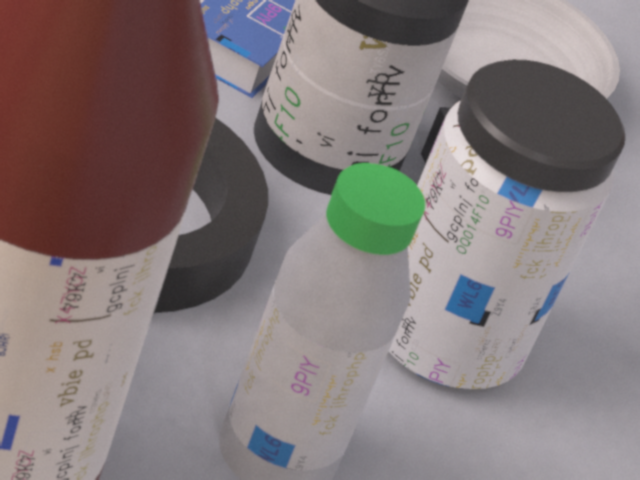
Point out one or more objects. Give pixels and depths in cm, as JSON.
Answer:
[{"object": "jar", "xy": [503, 219], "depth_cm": 72.0}]

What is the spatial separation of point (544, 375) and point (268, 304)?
16.3cm

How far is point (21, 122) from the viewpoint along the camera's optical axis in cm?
52.7

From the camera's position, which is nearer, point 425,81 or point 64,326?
point 64,326

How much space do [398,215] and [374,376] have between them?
7.0cm

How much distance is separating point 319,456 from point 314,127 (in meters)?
0.17

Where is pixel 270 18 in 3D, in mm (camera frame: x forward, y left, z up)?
(899, 22, 99)

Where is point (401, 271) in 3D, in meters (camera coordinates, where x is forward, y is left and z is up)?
(0.662, -0.027, -0.010)

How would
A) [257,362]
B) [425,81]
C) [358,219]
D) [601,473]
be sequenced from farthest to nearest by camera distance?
[425,81], [601,473], [257,362], [358,219]

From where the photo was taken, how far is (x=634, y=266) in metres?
0.87

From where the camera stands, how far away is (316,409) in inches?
27.01

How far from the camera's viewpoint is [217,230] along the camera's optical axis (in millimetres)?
774

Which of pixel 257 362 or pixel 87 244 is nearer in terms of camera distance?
pixel 87 244

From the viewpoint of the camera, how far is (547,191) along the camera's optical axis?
2.350ft

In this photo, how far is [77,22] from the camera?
1.698ft

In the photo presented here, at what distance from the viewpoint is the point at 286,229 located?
2.705 ft

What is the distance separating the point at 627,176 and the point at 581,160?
216 millimetres

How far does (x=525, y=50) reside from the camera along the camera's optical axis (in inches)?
38.01
